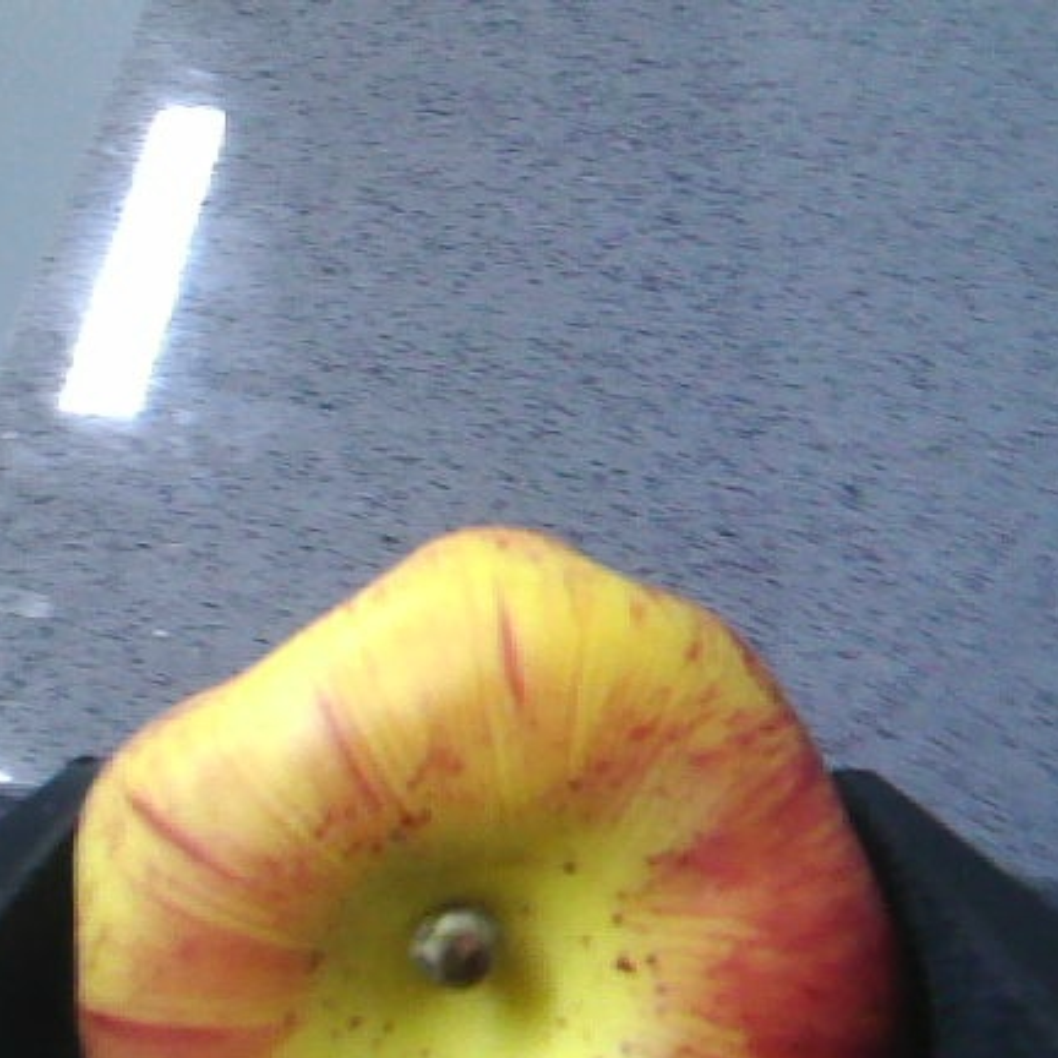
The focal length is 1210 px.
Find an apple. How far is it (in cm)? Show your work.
Location: (493, 882)
Endpoints: (77, 852), (860, 852)
Apparent size = 860 - 77 = 783 px
Actual size ≈ 6.0 cm
Distance from the camera = focal length · actual size / apparent size = 1210 · 6.0 / 783 = 9.3 cm
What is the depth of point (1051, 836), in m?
0.291
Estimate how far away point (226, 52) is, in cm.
47.2
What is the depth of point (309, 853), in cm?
8.6
